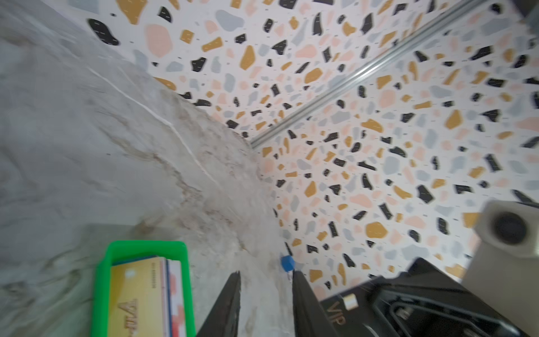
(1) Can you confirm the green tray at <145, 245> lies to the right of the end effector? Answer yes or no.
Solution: no
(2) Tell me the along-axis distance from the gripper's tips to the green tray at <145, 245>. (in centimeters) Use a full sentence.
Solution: Looking down the gripper's axis, the fingertips are behind the green tray at <145, 245> by 9.5 cm.
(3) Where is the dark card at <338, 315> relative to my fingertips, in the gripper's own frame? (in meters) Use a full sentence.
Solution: In the gripper's own frame, the offset from the fingertips to the dark card at <338, 315> is 0.052 m to the right, 0.057 m down and 0.017 m forward.
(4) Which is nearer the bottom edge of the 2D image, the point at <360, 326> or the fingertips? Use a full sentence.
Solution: The point at <360, 326> is nearer the bottom of the 2D image than the fingertips.
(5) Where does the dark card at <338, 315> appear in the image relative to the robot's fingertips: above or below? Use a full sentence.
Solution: The dark card at <338, 315> appears below the robot's fingertips in the image.
